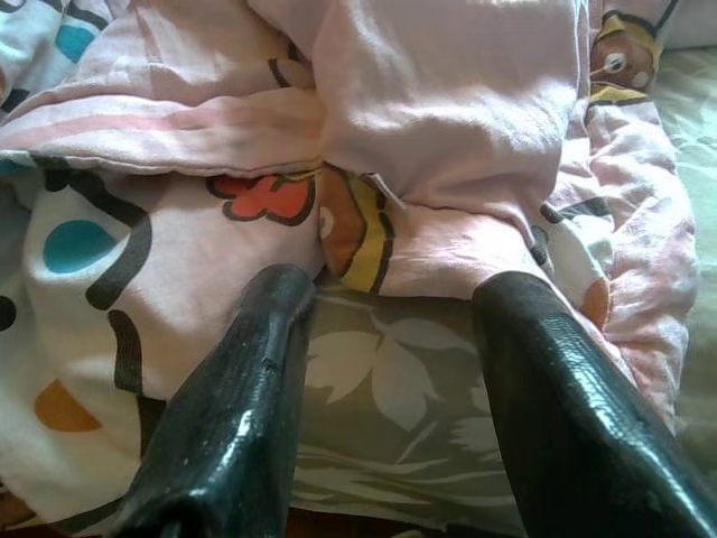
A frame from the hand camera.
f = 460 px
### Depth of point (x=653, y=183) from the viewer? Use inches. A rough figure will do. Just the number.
9

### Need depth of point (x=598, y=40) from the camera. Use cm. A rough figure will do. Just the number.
28

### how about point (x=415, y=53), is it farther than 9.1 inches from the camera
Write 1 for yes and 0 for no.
0

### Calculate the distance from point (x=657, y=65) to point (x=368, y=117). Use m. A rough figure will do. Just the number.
0.22

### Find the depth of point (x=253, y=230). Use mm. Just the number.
186

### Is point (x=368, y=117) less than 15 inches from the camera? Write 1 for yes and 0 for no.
1

